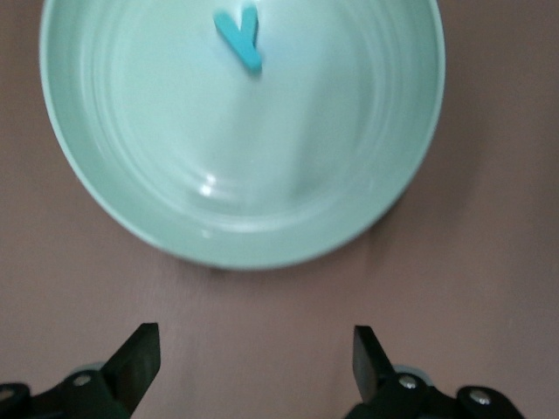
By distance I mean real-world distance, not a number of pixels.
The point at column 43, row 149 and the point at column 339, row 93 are 172 millimeters apart.
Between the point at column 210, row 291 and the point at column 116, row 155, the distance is 94 millimeters.
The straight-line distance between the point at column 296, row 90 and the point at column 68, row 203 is 148 millimeters.
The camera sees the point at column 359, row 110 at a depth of 188 millimeters.
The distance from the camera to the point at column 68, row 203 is 197 millimeters.
